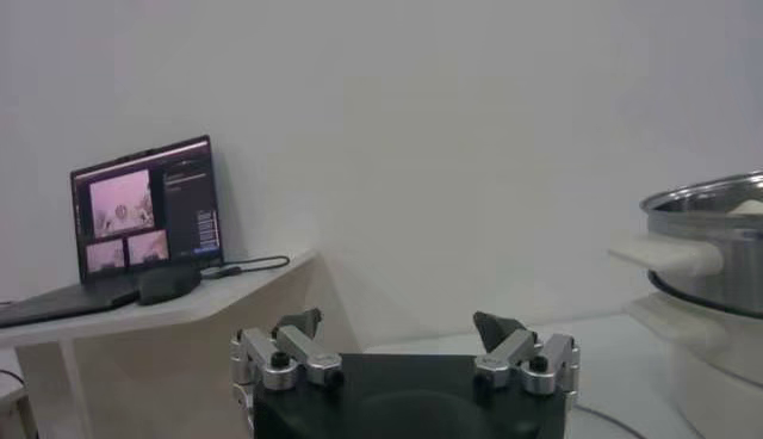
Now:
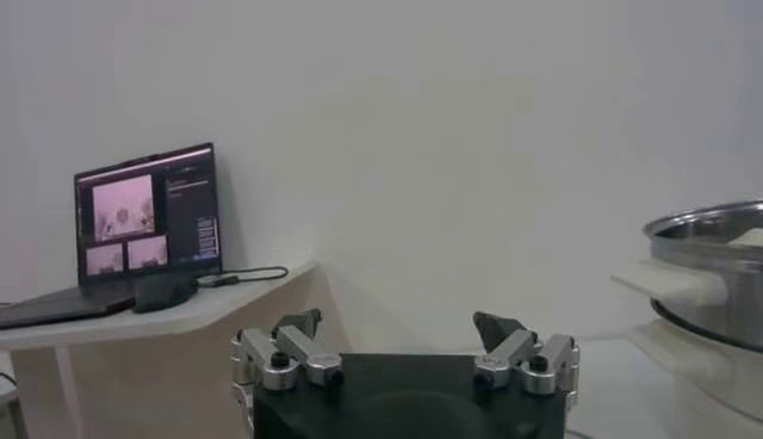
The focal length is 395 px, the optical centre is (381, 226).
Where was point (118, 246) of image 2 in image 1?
[118, 242]
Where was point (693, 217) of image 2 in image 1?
[688, 192]
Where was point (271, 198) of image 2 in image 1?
[269, 189]
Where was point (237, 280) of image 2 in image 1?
[240, 271]
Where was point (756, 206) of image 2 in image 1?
[751, 179]
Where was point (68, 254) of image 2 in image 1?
[68, 252]
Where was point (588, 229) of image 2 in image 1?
[586, 209]
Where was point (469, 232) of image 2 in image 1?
[467, 215]
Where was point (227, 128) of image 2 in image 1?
[222, 120]
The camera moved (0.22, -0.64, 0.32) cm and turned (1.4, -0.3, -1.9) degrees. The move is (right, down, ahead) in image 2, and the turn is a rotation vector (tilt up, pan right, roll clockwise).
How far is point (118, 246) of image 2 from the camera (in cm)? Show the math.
In image 1: (118, 242)
Lens distortion: small
With the camera's turn undone = (118, 242) rotated by (-1.4, 0.3, 1.9) degrees = (120, 243)
Shift in y = 243 - 246 = -3 px, too small to triangulate
Depth ≈ 83.2 cm
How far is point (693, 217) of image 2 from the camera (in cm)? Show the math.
In image 1: (688, 192)
Lens distortion: small
With the camera's turn undone = (688, 192) rotated by (-1.4, 0.3, 1.9) degrees = (692, 212)
Shift in y = 212 - 217 = -5 px, too small to triangulate
Depth ≈ 40.2 cm
